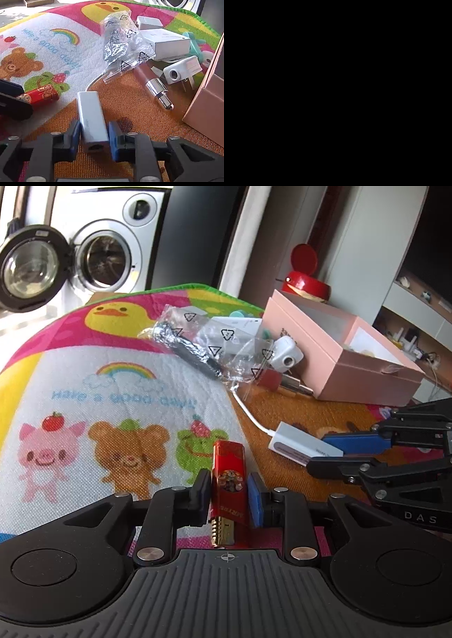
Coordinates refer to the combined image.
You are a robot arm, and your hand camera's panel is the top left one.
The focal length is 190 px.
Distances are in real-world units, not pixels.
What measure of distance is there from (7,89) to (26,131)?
47 millimetres

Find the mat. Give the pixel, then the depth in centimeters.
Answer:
[130, 108], 20.7 centimeters

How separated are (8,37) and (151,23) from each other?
241mm

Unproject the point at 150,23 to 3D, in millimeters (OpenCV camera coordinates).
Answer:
(69, -118, 323)

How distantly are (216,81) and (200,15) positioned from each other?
124.0cm

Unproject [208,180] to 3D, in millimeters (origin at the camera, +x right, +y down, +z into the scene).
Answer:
(33, 30, 55)

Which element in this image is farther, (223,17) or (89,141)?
(223,17)

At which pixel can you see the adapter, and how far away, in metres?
(92, 117), 0.147 metres

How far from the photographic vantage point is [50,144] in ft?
0.277

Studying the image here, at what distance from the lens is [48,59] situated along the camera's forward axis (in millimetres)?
241

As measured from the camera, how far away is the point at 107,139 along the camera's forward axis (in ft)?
0.444

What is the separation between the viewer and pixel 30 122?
17.5 cm

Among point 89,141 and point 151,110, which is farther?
point 151,110

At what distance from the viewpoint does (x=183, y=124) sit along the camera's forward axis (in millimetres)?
203

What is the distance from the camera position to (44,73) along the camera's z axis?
8.81 inches

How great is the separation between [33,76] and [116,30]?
130 millimetres

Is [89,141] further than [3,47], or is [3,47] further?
[3,47]

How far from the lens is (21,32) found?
274mm

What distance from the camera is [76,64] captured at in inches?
9.64
